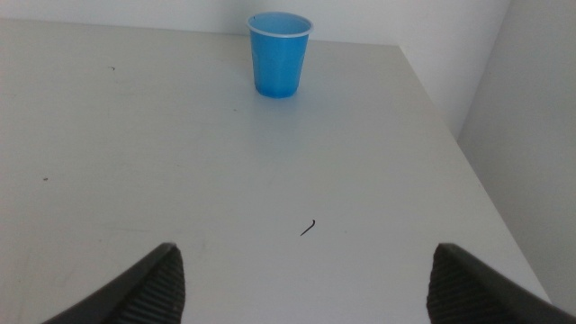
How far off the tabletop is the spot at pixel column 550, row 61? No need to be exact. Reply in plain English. It's 5 cm up.
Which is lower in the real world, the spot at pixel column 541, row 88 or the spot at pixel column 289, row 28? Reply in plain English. The spot at pixel column 541, row 88 is lower.
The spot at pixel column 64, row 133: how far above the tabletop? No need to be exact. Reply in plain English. Its height is 0 cm.
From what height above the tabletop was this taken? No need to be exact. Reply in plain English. The camera is at 23 cm.
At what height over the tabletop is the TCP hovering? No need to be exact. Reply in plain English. I'd estimate 13 cm.
